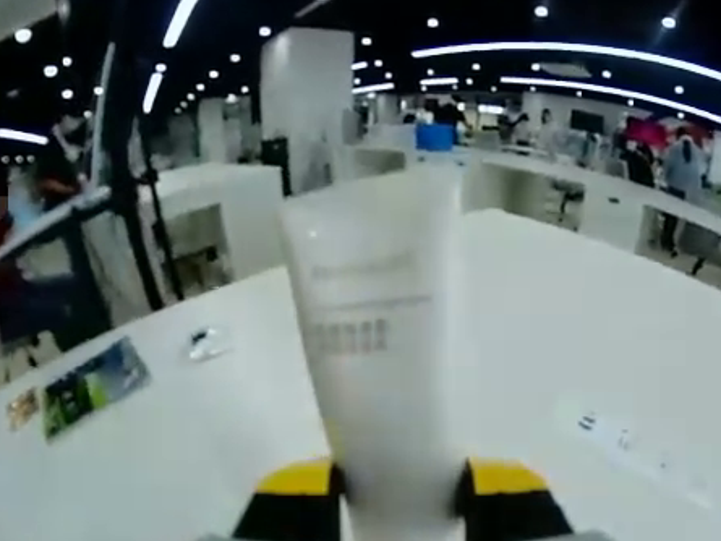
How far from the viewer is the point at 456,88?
217.97 inches

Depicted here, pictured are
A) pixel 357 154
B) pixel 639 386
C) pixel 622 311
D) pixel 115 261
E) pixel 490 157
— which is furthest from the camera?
pixel 357 154

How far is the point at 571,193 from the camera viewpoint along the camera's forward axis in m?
3.309

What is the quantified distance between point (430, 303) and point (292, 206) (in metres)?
0.047

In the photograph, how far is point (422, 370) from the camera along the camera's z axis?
82mm

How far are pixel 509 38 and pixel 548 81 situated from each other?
1.363 metres

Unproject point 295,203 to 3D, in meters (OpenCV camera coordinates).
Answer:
(-0.019, -0.019, 0.094)

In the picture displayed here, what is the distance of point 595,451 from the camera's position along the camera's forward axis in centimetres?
18.5

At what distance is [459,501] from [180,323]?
418 millimetres

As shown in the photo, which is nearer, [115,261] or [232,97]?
[115,261]

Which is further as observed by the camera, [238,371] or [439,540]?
[238,371]

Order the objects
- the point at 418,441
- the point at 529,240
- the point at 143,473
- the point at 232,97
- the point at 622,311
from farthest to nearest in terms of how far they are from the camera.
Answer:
1. the point at 232,97
2. the point at 529,240
3. the point at 622,311
4. the point at 143,473
5. the point at 418,441

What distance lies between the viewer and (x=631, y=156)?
273.7 centimetres

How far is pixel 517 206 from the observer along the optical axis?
8.791ft

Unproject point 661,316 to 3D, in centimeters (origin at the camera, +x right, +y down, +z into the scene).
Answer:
(43.4, 5.3, 34.3)

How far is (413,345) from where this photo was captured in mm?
82

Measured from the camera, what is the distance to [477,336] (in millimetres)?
343

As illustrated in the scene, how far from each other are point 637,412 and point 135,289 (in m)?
1.910

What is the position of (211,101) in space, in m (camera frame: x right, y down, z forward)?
(-2.456, -2.768, 4.604)

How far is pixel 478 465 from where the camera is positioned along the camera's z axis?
89 mm

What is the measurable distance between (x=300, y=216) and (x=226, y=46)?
18.061ft

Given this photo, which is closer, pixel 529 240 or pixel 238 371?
pixel 238 371

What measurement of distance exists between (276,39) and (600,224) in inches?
175.56
